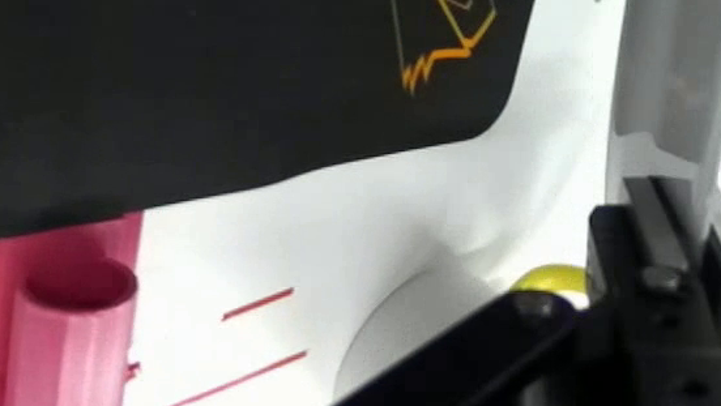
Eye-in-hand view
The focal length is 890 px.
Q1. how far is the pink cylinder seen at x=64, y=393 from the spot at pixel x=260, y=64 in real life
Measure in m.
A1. ~0.095 meters.

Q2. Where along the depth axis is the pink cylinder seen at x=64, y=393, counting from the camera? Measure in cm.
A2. ~23.6 centimeters.

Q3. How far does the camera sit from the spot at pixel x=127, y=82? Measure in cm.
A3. ~22.7 centimeters.

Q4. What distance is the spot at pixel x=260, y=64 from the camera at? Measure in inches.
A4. ~9.8 inches.

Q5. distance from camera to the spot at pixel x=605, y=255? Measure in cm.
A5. ~14.1 centimeters.

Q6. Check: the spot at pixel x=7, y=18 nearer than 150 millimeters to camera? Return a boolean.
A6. False

